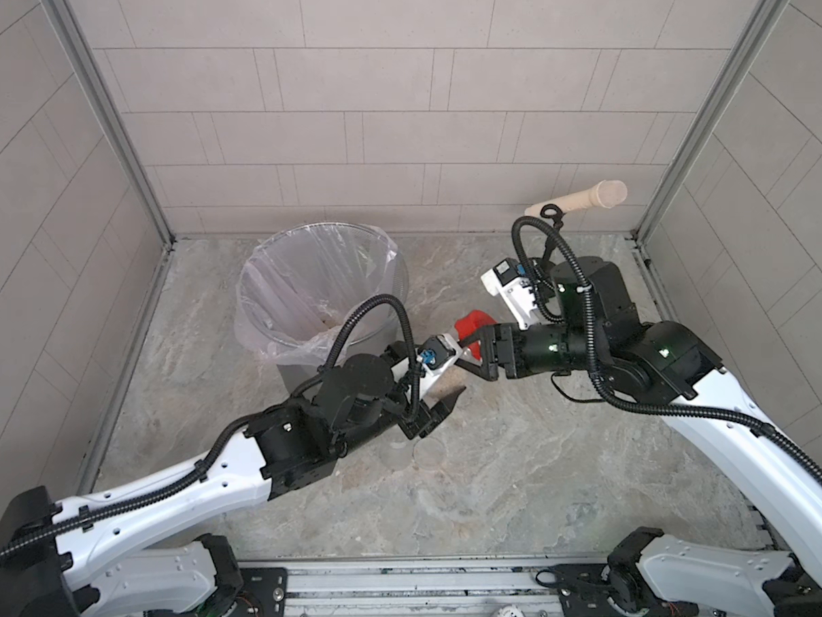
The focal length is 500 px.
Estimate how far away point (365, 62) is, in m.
0.94
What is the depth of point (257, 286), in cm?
79.7
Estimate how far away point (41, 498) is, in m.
0.42
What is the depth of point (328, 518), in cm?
81.7
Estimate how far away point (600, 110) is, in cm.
101.8
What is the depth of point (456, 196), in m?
1.18
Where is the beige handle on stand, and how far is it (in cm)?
(606, 194), 87.0 cm
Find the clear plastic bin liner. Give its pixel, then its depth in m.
(296, 286), 0.889 m
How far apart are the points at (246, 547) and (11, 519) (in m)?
0.45
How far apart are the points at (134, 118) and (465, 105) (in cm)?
66.9
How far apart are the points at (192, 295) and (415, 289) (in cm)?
49.4
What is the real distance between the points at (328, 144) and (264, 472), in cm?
75.3
